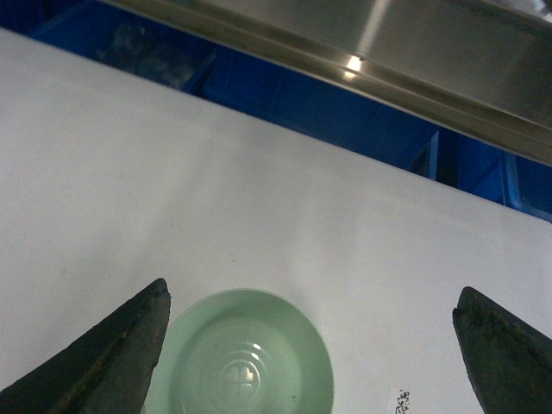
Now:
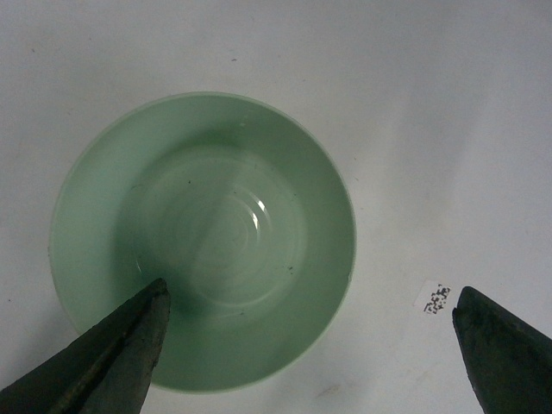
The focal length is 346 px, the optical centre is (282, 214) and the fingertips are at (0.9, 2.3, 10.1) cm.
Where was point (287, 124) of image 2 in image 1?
[277, 298]
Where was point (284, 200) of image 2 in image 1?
[280, 347]
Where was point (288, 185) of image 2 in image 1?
[281, 335]
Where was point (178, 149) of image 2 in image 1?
[206, 325]
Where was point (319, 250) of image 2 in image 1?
[311, 378]
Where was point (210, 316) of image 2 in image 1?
out of view
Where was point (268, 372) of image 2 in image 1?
out of view
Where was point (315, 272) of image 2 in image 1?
[311, 396]
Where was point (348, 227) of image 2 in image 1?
[326, 357]
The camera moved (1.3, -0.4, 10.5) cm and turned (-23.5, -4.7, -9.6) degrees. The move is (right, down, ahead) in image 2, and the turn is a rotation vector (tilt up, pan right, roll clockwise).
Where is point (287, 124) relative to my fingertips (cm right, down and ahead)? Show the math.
In image 1: (277, 298)
Lens distortion: small
Without the rotation = (277, 298) rotated by (23.5, 4.7, 9.6) degrees = (304, 155)
Parallax in y = 155 - 124 = 31 px
Pixels from centre = 155 - 214 = -59 px
Depth = (focal length × move down - pixels from centre × move ahead) / parallax = (346 × (-0.4) - (-59) × 10.5) / 31 = (-138.4 - (-619.5)) / 31 = 481.1 / 31 = 15.5 cm
Right of the camera = (x - centre x) × depth / focal length = (287 - 282) × 15.5 / 346 = 0.2 cm
Down from the camera = (y - centre y) × depth / focal length = (124 - 214) × 15.5 / 346 = -4.0 cm
Offset = (right, down, depth) - fingertips = (0.2, -4.0, 15.5) - (0.9, 2.3, 10.1) = (-0.7, -6.3, 5.4) cm
If I closed now, would that point be between the fingertips? no
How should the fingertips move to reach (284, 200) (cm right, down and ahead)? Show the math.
In image 1: (280, 347)
Lens distortion: small
Without the rotation = (280, 347) rotated by (23.5, 4.7, 9.6) degrees = (299, 200)
Parallax in x = 299 - 284 = 15 px
Pixels from centre = 299 - 282 = 17 px
Depth = (focal length × move right - pixels from centre × move ahead) / parallax = (346 × 1.3 - 17 × 10.5) / 15 = (449.8 - 178.5) / 15 = 271.3 / 15 = 18.1 cm
Right of the camera = (x - centre x) × depth / focal length = (284 - 282) × 18.1 / 346 = 0.1 cm
Down from the camera = (y - centre y) × depth / focal length = (200 - 214) × 18.1 / 346 = -0.7 cm
Offset = (right, down, depth) - fingertips = (0.1, -0.7, 18.1) - (0.9, 2.3, 10.1) = (-0.8, -3.0, 8.0) cm
If I closed now, would that point be between the fingertips? no
